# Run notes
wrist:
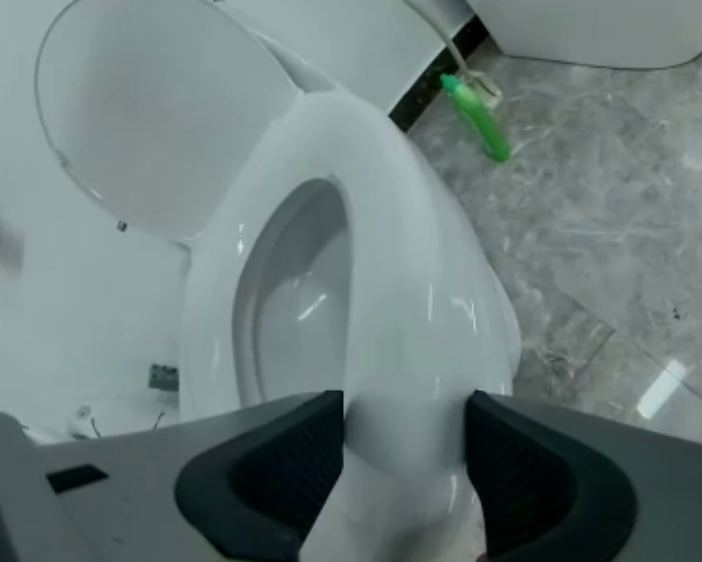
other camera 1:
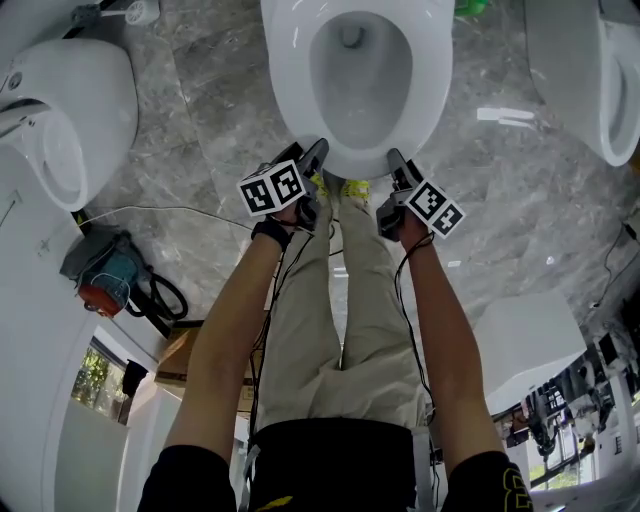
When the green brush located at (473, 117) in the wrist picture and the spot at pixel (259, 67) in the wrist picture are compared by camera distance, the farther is the green brush located at (473, 117) in the wrist picture.
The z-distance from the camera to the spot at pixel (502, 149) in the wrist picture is 52.6 centimetres.
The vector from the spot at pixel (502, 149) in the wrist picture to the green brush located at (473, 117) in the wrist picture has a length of 11.9 centimetres.
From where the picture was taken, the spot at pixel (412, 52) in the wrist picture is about 68.5 centimetres away.
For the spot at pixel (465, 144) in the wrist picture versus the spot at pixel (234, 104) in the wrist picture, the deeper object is the spot at pixel (465, 144) in the wrist picture.
